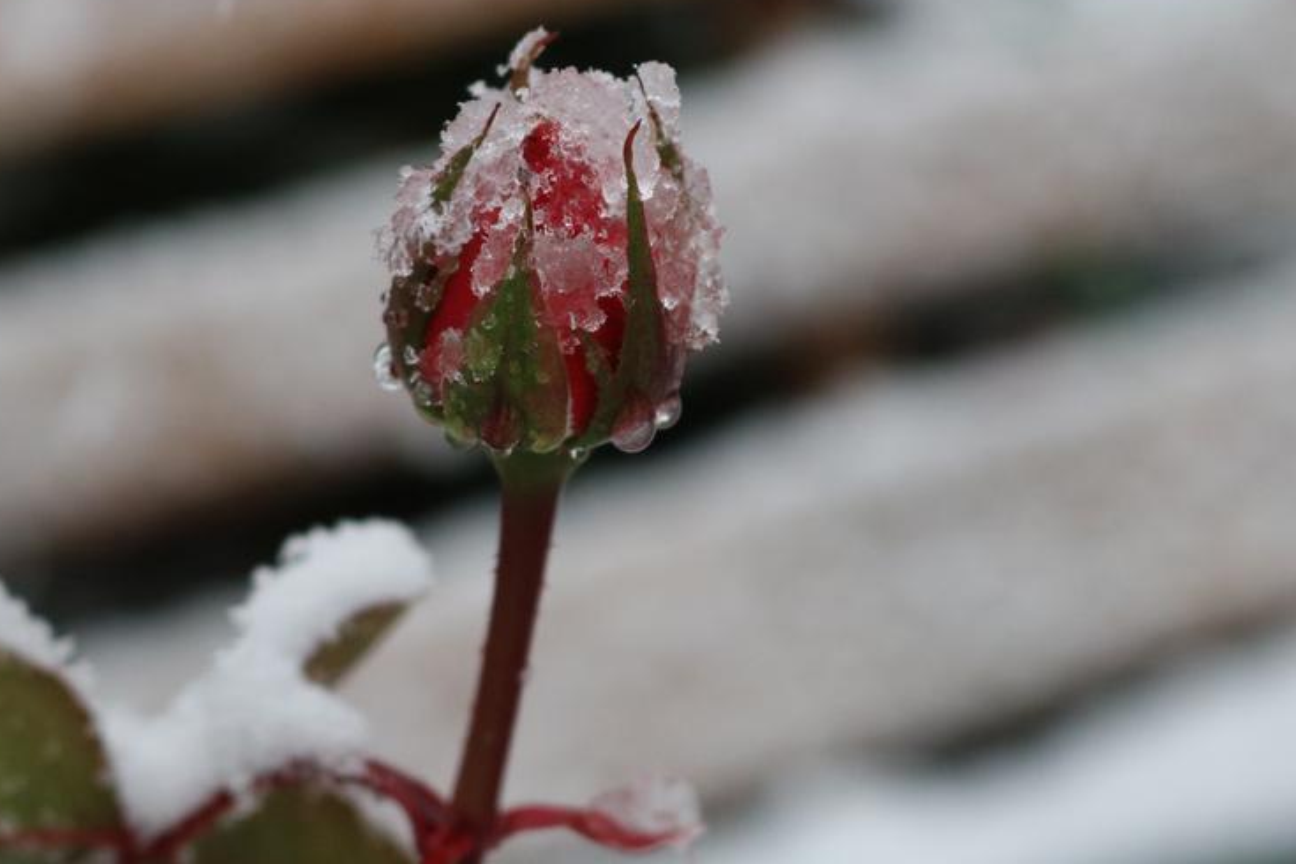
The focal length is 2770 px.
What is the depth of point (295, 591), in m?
0.194
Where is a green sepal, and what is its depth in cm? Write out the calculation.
Pixel: (639, 328)
Opposite edges: (610, 438), (639, 124)
Size in pixels = √((639 − 610)² + (438 − 124)²) = 315 px
True size ≈ 1.8 cm
Depth = focal length × true size ÷ size in pixels = 2770 × 1.8 ÷ 315 = 15.8 cm
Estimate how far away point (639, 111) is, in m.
0.157
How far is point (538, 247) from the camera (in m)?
0.152
